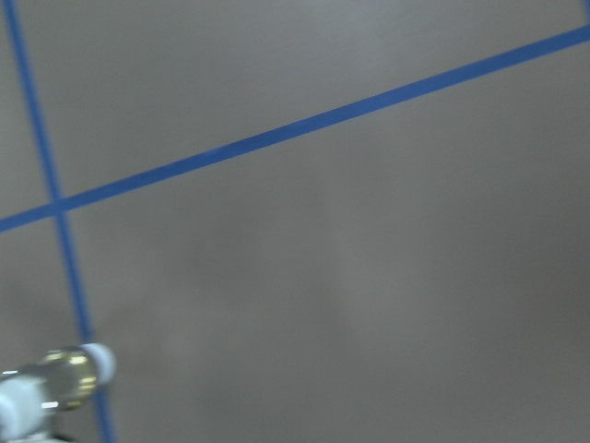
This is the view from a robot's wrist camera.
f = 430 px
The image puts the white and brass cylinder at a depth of 9.0 inches.
